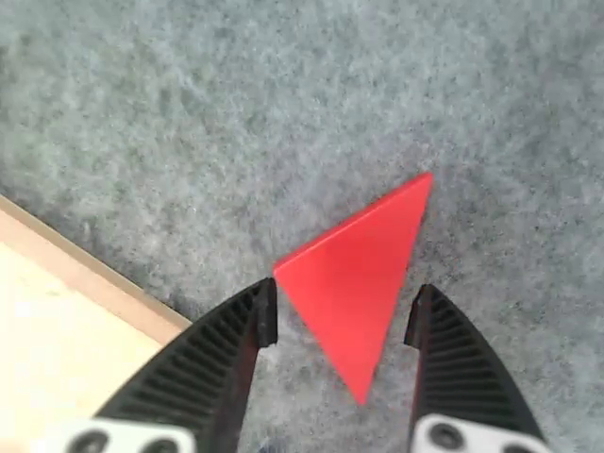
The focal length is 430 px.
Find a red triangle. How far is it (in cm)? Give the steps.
Position in the image: (363, 274)
Opposite edges: (287, 255), (401, 290)
Size in pixels = sqrt((401 - 287)**2 + (290 - 255)**2) = 119 px
Physical size ~ 4.9 cm
Distance from the camera = focal length * physical size / size in pixels = 430 * 4.9 / 119 = 17.7 cm
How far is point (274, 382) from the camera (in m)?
0.183
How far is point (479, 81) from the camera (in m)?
0.154
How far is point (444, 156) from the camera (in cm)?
16.6
